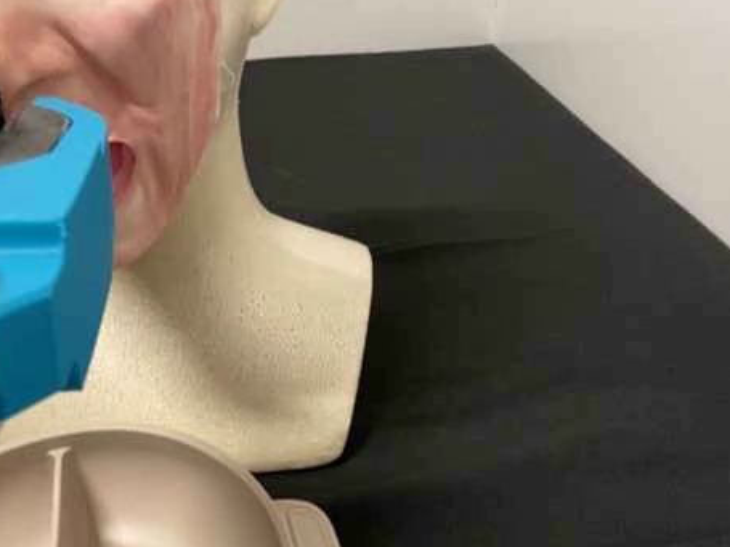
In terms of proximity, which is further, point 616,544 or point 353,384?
point 353,384

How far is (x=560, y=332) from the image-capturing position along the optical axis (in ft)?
1.38

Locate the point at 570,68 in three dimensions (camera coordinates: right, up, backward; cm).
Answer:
(20.4, 20.5, -69.8)

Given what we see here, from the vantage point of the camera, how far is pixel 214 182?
12.11 inches

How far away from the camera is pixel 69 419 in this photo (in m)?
0.33

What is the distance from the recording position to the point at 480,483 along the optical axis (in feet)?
1.09

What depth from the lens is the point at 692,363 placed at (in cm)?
39.7

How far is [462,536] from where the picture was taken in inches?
12.17

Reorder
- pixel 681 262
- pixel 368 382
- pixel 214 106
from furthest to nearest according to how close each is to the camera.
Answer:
pixel 681 262 > pixel 368 382 > pixel 214 106

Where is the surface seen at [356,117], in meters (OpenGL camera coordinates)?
(-0.009, 0.162, -0.710)

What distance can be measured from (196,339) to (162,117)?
12.9 cm

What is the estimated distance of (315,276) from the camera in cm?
35.5

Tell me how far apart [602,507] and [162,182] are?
0.782ft

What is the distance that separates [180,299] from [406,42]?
675mm

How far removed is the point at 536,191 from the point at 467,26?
41.6 cm

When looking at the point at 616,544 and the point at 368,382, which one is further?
the point at 368,382

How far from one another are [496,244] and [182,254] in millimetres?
260

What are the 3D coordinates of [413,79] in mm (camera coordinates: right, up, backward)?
(56, 226, -799)

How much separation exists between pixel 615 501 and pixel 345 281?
0.532ft

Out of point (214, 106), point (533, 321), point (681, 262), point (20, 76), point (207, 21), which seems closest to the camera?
point (20, 76)

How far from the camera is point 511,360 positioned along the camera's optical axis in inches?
15.78

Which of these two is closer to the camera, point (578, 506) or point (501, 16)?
point (578, 506)

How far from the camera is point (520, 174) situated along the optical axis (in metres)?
0.59
